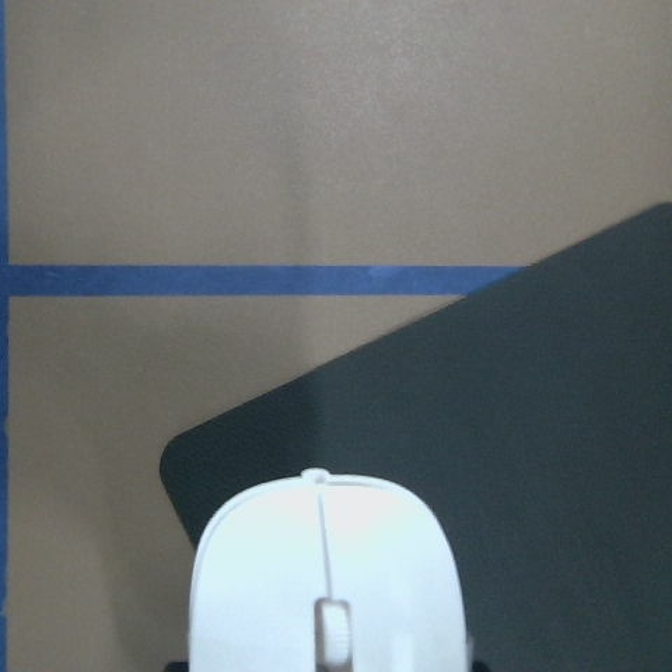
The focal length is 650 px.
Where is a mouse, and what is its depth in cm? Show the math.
Position in the image: (325, 573)
Edge pixels: (193, 569), (455, 569)
Apparent span = 455 - 193 = 262 px
Real span ~ 5.9 cm
Distance from the camera = focal length * real span / apparent span = 650 * 5.9 / 262 = 14.6 cm
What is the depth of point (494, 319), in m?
0.226
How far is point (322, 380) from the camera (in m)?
0.218
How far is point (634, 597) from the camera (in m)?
0.230
